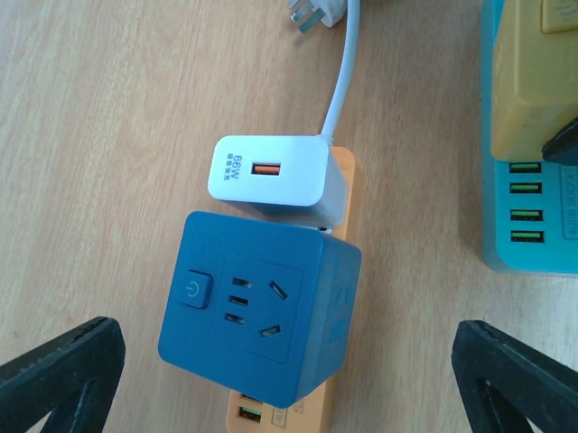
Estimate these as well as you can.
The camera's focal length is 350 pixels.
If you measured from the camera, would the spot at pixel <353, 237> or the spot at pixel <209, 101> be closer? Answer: spot at pixel <353, 237>
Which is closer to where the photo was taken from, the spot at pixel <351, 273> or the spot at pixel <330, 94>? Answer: spot at pixel <351, 273>
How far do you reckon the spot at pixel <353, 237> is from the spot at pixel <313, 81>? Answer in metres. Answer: 0.108
